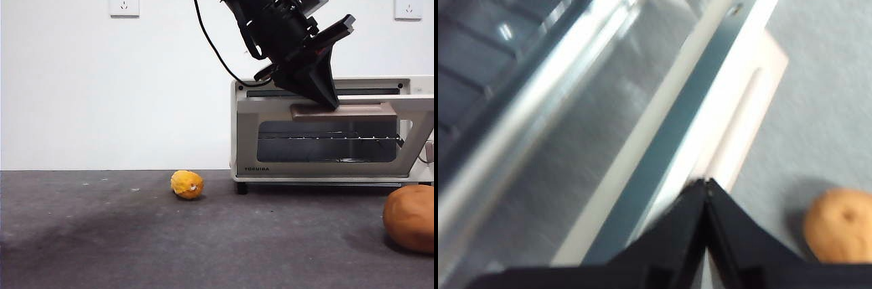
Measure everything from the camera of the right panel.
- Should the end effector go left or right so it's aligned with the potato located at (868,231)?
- Right.
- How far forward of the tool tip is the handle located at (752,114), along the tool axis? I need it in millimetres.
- ~40 millimetres.
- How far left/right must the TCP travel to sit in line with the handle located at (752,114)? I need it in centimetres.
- Right 1.8 centimetres.
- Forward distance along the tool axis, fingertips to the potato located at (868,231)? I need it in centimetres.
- ~9.2 centimetres.
